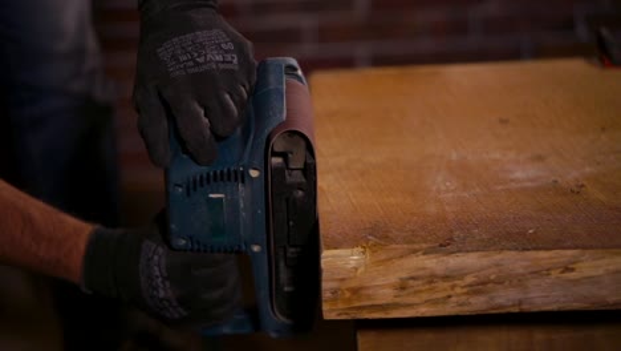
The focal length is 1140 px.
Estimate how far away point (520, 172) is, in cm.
111.6
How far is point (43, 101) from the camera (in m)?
1.79
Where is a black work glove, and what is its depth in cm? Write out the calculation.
Location: (161, 277)
Opposite edges: (86, 253), (240, 302)
Span in the image = √((240 - 86)² + (302 - 253)²) = 162 px
Real span ≈ 17.4 cm
Depth = focal length × real span / span in the image = 1140 × 17.4 / 162 = 122.4 cm
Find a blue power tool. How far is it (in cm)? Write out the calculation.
Location: (259, 202)
Opposite edges: (259, 64), (259, 330)
Span in the image = 330 - 64 = 266 px
Real span ≈ 25.8 cm
Depth = focal length × real span / span in the image = 1140 × 25.8 / 266 = 110.6 cm
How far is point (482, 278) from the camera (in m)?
1.00
